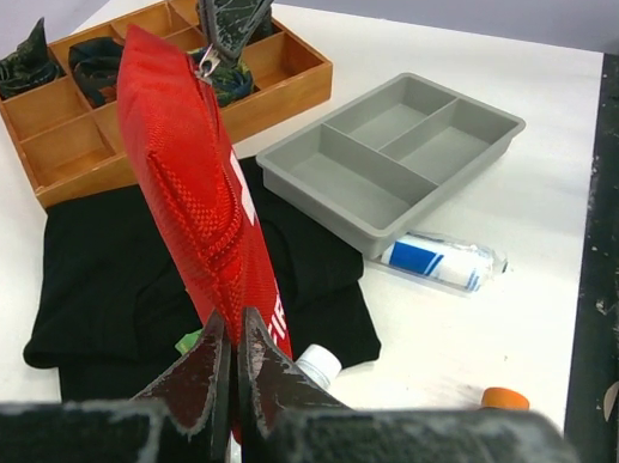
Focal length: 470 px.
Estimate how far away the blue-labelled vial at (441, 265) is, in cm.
39.0
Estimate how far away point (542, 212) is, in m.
0.433
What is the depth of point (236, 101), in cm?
49.3
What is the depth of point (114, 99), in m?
0.518
